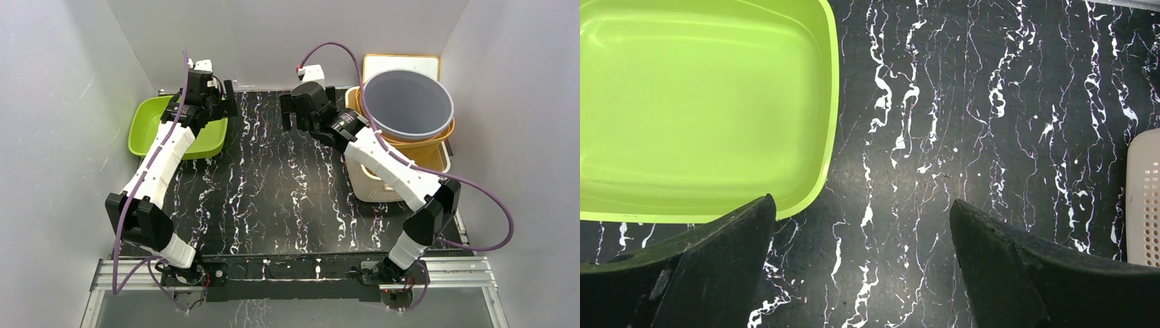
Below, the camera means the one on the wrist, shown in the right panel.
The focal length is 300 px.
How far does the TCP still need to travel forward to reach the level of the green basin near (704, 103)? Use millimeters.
227 millimeters
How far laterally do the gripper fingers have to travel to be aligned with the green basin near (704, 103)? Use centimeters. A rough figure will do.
21 centimeters to the left
